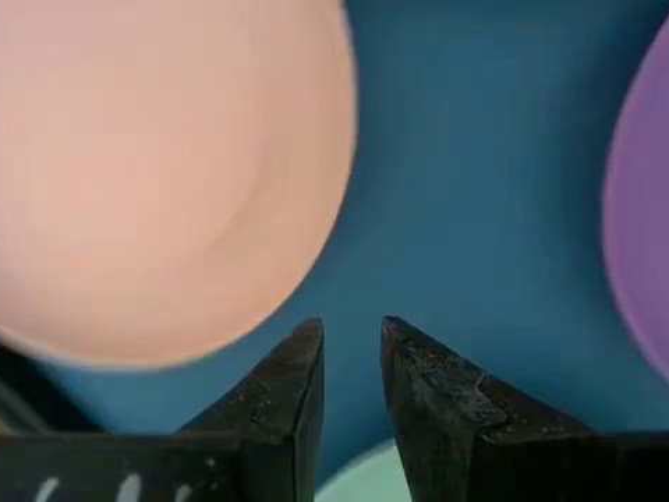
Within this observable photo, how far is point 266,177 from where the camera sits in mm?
179

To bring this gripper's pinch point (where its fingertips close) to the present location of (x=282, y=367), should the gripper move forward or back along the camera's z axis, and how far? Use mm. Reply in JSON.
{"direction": "back", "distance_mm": 36}

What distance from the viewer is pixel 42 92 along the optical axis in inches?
7.04

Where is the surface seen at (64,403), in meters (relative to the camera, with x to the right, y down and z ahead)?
(-0.146, 0.082, 0.236)

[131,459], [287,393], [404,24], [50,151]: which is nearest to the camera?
[131,459]

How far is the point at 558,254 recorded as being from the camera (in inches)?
7.13

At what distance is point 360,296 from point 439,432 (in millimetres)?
129

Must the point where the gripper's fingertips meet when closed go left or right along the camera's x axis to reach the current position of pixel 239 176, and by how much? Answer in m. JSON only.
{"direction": "left", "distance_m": 0.045}

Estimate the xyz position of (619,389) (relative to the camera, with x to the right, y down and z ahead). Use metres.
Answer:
(0.122, 0.059, 0.195)

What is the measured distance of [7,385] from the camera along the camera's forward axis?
23.7 cm

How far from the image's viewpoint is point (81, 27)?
0.169 metres

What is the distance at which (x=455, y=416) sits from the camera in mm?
62

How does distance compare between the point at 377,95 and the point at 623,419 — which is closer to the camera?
the point at 377,95

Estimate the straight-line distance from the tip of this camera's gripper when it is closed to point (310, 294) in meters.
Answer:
0.092

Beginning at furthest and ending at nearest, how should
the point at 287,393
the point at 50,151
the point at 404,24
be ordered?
the point at 50,151, the point at 404,24, the point at 287,393

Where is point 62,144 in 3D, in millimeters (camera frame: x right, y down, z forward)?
(-115, -45, 185)

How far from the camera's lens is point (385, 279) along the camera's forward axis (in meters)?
0.193

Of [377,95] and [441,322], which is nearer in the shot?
[377,95]

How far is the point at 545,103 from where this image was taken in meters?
0.164

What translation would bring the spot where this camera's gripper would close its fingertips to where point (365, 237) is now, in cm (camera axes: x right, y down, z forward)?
(0.7, -2.6, 7.9)

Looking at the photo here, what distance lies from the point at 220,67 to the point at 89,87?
0.055m

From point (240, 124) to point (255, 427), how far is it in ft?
0.513

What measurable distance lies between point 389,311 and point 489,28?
115 mm

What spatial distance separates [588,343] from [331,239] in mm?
117

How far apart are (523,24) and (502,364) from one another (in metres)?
0.134

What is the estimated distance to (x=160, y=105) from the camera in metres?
0.176

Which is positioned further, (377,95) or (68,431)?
(68,431)
